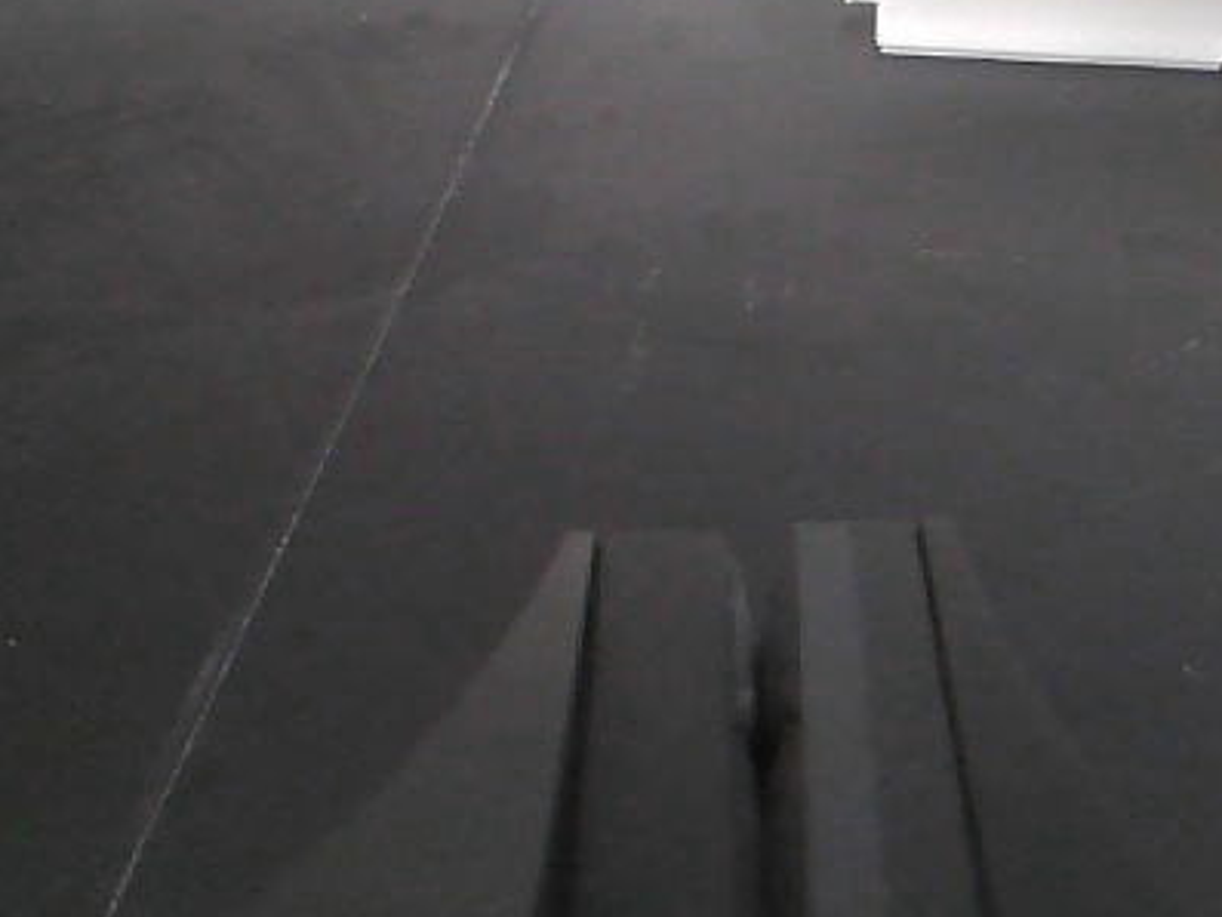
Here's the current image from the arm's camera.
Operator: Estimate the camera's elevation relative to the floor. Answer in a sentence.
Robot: It's 23.7 cm up.
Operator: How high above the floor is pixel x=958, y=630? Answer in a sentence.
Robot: Its height is 16.4 cm.
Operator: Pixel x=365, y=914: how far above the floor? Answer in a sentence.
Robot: Its height is 17.2 cm.
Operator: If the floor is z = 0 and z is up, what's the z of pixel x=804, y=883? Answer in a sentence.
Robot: Its height is 16.9 cm.
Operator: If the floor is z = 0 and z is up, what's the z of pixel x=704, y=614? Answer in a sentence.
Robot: It's 16.3 cm up.
